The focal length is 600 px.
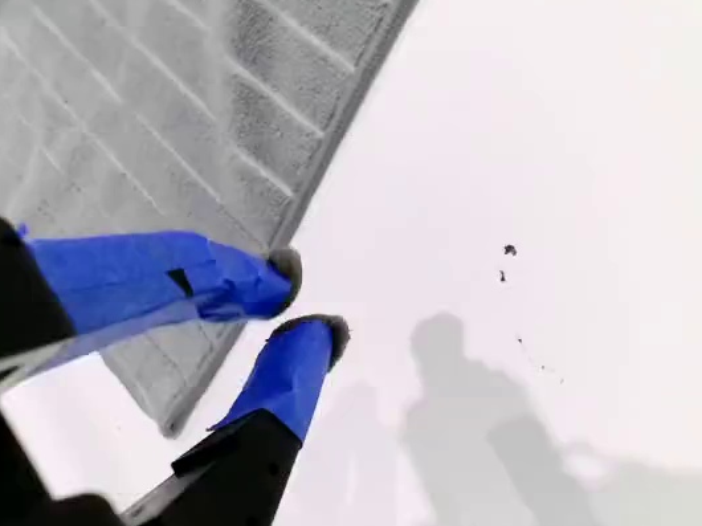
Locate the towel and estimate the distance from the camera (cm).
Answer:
(139,88), 30.4 cm

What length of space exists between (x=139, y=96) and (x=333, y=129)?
0.423 ft

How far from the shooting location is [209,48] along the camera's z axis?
10.66 inches

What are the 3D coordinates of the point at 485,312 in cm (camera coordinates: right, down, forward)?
(4.3, 1.6, 19.1)

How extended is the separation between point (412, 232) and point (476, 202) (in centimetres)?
2.5

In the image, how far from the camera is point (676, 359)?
15.9 cm

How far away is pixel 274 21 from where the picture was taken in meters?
0.245

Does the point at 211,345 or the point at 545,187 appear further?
the point at 211,345

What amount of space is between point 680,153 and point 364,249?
0.106 m

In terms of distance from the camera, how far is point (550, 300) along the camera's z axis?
0.180m

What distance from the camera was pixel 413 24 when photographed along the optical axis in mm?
208

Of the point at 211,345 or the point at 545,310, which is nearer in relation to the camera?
the point at 545,310

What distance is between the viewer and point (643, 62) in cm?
16.7

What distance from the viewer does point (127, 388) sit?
11.93 inches

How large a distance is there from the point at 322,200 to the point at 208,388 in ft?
0.337

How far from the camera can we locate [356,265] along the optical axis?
0.221 meters

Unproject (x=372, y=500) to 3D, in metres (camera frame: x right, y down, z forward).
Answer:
(0.008, 0.084, 0.213)
